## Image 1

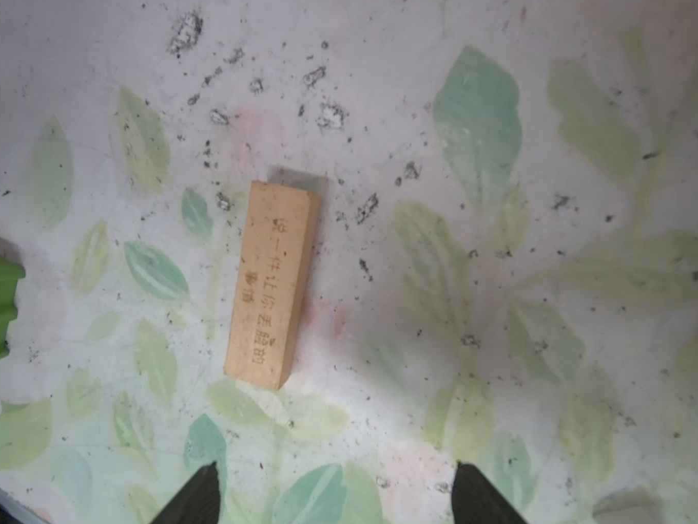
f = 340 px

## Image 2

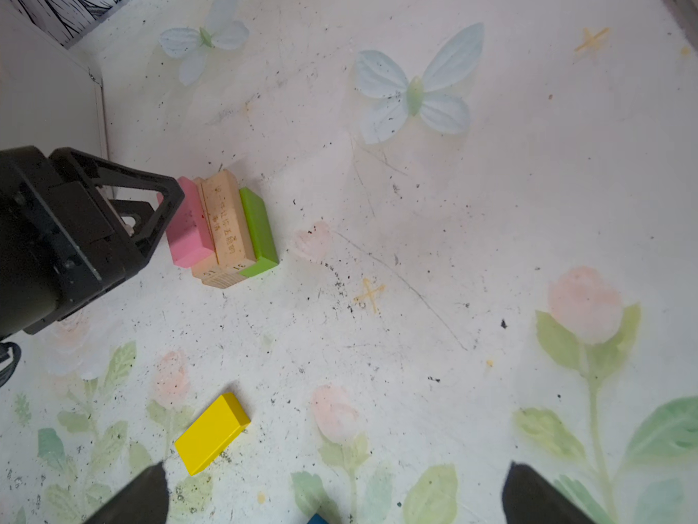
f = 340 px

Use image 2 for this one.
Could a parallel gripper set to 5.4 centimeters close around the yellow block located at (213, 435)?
Yes
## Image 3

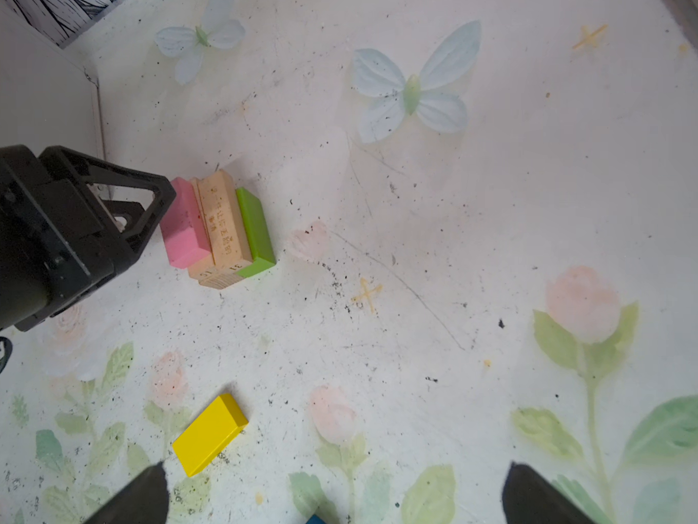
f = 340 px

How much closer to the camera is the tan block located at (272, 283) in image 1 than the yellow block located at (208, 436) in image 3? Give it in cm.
14.2 centimeters
